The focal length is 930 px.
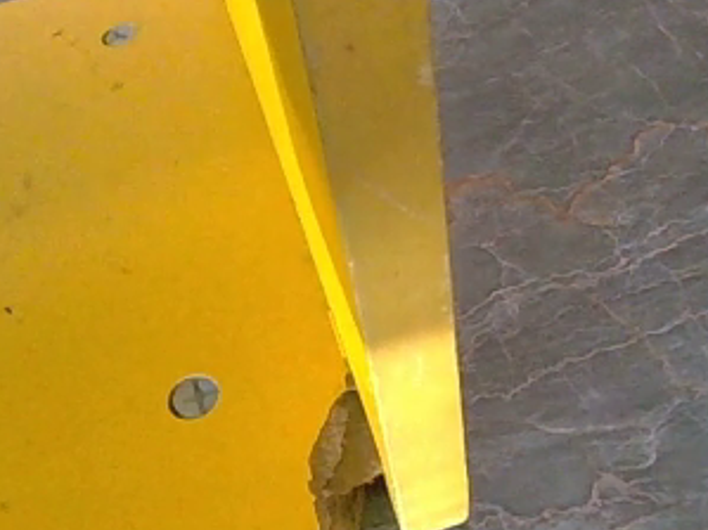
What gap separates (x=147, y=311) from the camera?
190mm

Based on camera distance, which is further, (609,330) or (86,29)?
(86,29)

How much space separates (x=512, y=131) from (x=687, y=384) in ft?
0.265

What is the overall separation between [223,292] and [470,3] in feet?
0.412

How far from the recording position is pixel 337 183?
0.099m

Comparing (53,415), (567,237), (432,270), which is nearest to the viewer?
(432,270)

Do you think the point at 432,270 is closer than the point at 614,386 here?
Yes

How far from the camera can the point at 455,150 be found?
22.8 centimetres

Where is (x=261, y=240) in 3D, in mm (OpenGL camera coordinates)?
(-20, 5, -199)

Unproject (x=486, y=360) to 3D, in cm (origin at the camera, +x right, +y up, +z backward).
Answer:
(2.6, -1.9, -18.6)

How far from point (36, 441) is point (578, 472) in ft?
0.334

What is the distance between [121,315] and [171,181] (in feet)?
0.129

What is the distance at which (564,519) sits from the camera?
0.528 ft

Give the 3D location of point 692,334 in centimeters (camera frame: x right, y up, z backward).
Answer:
(6.7, -1.4, -18.3)

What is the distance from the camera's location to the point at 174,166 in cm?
21.9

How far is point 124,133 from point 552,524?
139mm

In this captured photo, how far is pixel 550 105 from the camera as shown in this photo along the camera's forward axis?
23.4 cm

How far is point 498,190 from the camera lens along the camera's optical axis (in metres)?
0.217

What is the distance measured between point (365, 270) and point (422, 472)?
0.050 metres

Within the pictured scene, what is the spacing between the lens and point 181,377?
0.178 meters

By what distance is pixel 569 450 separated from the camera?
0.170m

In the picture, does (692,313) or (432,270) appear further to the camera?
(692,313)

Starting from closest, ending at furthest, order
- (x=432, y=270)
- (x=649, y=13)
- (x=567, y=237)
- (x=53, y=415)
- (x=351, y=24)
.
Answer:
(x=351, y=24)
(x=432, y=270)
(x=53, y=415)
(x=567, y=237)
(x=649, y=13)
